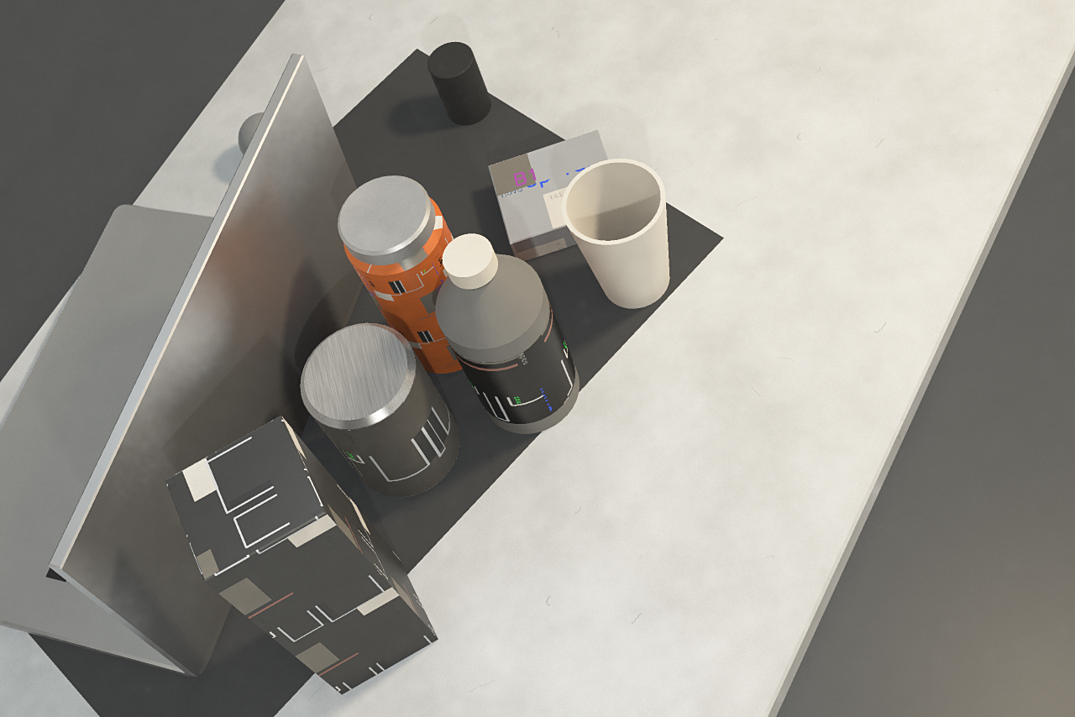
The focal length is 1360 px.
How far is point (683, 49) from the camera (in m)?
1.045
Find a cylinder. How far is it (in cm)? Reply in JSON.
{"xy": [459, 83], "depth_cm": 101.3}
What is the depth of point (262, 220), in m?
0.818
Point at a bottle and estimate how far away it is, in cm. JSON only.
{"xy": [506, 337], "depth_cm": 80.9}
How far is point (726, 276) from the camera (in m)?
0.936
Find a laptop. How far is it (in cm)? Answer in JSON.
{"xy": [180, 395], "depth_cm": 76.6}
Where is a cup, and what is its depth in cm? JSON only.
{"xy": [616, 215], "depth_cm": 92.6}
